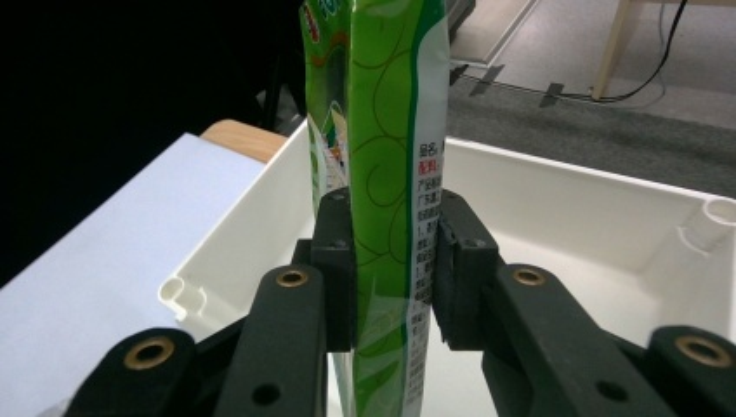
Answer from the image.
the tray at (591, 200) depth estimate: 24.5 cm
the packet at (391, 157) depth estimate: 7.0 cm
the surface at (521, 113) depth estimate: 139.1 cm
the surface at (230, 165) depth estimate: 44.6 cm
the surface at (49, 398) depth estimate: 30.8 cm
